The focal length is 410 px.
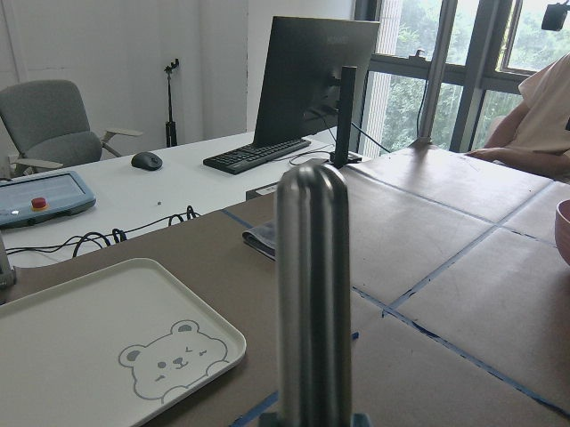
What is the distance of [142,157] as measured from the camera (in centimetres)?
134.7

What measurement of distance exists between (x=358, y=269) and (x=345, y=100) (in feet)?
2.178

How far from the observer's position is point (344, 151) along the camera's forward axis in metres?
1.239

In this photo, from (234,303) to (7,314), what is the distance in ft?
0.945

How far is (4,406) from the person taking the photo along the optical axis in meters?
0.408

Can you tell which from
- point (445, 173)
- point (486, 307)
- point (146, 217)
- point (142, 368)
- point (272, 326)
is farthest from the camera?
point (445, 173)

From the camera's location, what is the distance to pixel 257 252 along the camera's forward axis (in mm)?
699

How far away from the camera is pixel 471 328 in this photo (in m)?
0.552

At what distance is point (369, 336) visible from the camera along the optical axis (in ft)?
1.730

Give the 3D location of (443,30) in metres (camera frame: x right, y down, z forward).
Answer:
(0.448, -0.524, 1.169)

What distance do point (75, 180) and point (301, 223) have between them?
3.922 feet

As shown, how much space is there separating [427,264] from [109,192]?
0.867 m

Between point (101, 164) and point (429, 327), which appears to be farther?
point (101, 164)

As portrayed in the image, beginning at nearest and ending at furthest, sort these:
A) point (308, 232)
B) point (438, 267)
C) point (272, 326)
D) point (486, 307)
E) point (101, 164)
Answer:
point (308, 232) < point (272, 326) < point (486, 307) < point (438, 267) < point (101, 164)

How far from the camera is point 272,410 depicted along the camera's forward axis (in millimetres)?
424

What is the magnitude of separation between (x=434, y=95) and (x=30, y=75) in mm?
2301

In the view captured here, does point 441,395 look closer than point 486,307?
Yes

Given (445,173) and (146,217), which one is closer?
(146,217)

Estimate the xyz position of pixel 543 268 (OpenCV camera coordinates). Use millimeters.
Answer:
(437, 89, 699)

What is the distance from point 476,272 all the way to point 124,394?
54.8cm

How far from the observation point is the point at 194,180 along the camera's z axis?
1272 millimetres

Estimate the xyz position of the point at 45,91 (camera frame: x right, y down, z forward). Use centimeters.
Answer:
(-113.8, -59.3, 196.1)

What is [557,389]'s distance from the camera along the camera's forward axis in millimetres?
464
